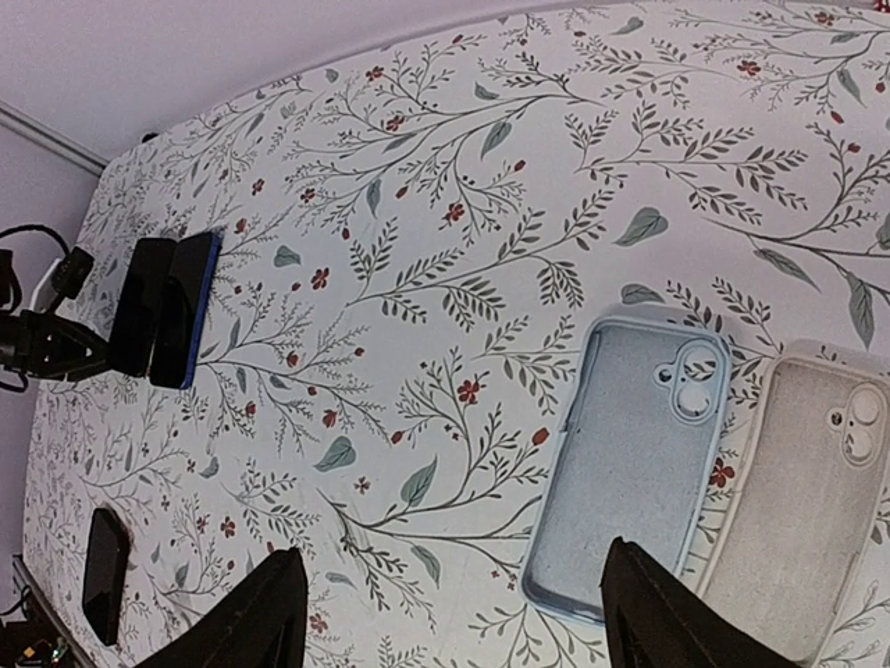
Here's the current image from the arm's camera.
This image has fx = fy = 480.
[INFO] the blue case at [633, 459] side-to-side offset from the fingertips: 9cm right
